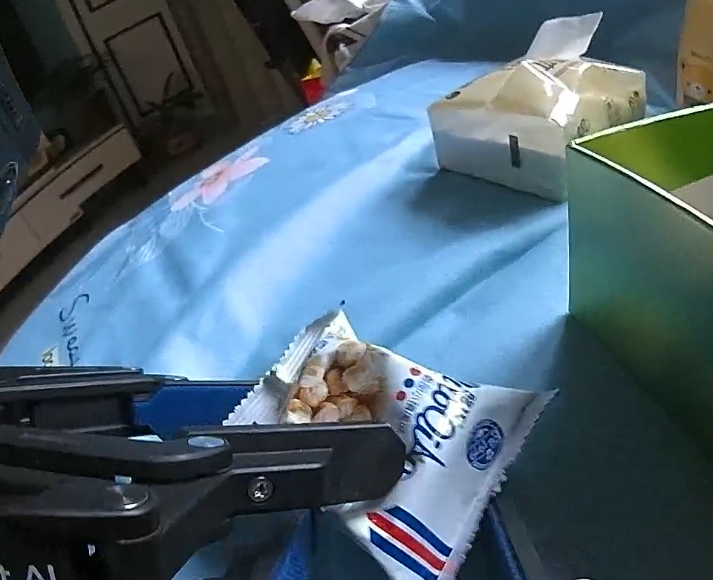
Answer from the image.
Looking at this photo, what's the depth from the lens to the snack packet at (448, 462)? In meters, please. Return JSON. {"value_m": 0.102}
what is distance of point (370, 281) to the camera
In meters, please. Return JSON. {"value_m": 0.207}
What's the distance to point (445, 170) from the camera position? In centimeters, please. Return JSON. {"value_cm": 27.4}
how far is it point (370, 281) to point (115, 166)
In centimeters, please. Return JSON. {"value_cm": 200.6}
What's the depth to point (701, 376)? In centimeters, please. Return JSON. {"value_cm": 9.7}
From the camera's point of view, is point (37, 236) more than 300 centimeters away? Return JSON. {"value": false}
